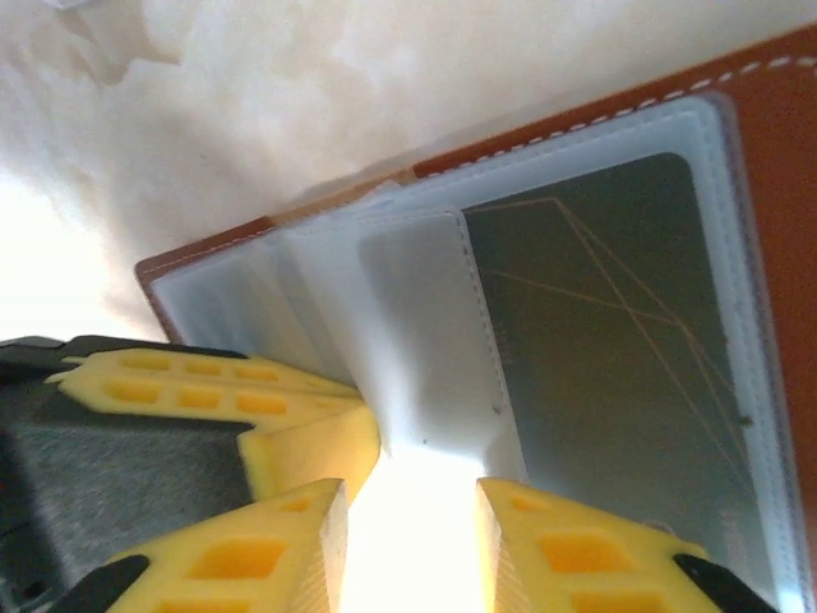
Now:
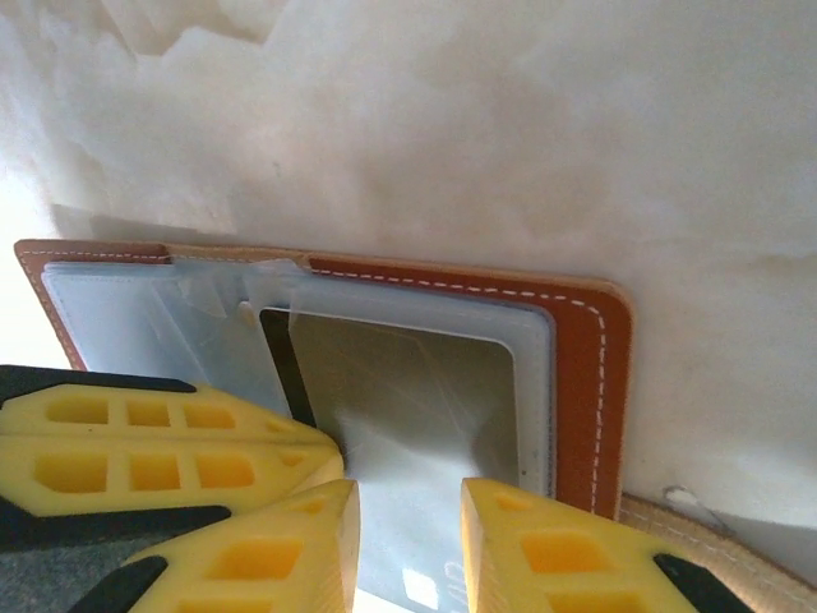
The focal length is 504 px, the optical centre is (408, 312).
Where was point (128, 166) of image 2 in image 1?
[108, 176]
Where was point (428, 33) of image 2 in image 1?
[276, 40]
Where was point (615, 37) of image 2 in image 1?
[383, 23]
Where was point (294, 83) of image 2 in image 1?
[203, 91]
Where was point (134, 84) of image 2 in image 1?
[104, 109]
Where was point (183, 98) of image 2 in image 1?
[136, 115]
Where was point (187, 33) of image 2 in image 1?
[132, 64]
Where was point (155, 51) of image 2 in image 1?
[114, 81]
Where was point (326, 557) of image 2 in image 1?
on the gripper
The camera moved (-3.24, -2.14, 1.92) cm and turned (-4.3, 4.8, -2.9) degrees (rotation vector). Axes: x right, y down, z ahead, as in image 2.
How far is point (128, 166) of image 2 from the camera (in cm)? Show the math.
In image 1: (108, 176)
Lens distortion: small
Without the rotation = (108, 176) rotated by (4.3, -4.8, 2.9) degrees = (48, 108)
Disparity in x = 48 − 128 = -80 px
Pixels from centre = 48 − 408 = -360 px
Depth = (focal length × move right − pixels from centre × move ahead) / disparity = (504 × (-3.24) − (-360) × 1.92) / (-80) = (-1632.96 − (-691.2)) / (-80) = -941.76 / (-80) = 11.8 cm
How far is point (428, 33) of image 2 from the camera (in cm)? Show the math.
In image 1: (276, 40)
Lens distortion: small
Without the rotation = (276, 40) rotated by (4.3, -4.8, 2.9) degrees = (239, -27)
Disparity in x = 239 − 428 = -189 px
Pixels from centre = 239 − 408 = -169 px
Depth = (focal length × move right − pixels from centre × move ahead) / disparity = (504 × (-3.24) − (-169) × 1.92) / (-189) = (-1632.96 − (-324.48)) / (-189) = -1308.48 / (-189) = 6.9 cm
